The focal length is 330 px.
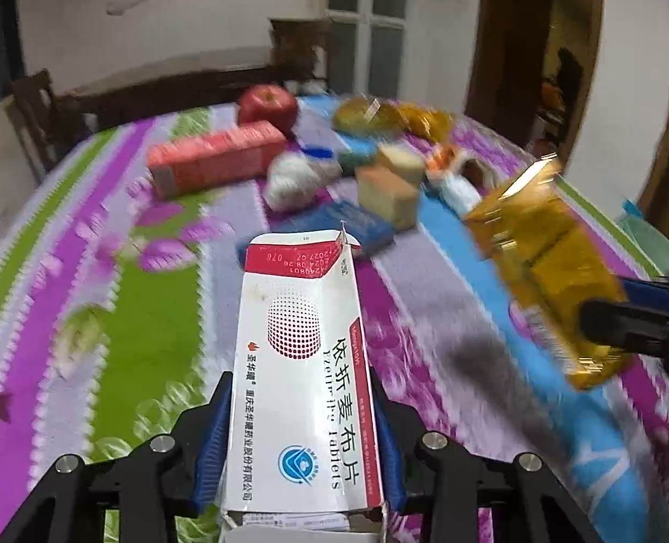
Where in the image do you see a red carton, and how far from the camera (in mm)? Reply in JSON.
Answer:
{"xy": [216, 157], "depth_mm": 280}

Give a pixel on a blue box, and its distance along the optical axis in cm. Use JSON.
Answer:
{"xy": [362, 221], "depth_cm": 23.8}

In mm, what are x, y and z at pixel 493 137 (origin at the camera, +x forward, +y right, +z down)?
(535, 299, -252)

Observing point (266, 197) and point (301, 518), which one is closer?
point (301, 518)

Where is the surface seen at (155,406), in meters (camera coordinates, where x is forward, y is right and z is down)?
(0.134, -0.086, 0.064)

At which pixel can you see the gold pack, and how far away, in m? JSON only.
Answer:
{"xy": [539, 266], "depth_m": 0.119}

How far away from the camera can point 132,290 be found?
18.9 cm

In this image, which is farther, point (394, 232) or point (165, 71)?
point (165, 71)

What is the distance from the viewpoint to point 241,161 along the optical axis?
29.4 cm

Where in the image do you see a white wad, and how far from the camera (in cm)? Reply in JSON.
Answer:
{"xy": [296, 181], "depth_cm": 24.9}

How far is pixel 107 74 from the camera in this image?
1.519 meters

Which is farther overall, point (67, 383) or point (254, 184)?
point (254, 184)

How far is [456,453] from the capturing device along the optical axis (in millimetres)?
70

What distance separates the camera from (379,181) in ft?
0.826

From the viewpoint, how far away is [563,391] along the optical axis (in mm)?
155

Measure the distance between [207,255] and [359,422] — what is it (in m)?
0.170

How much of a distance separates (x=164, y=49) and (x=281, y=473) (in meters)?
2.394

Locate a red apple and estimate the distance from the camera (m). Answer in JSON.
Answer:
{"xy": [267, 104], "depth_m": 0.355}

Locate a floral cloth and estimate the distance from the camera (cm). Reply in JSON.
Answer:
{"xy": [124, 321], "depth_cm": 17.0}

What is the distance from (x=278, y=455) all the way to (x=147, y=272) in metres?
0.170

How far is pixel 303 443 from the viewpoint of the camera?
0.303ft

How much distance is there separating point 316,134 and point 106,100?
971 millimetres

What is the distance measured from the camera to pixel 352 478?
8.4 centimetres
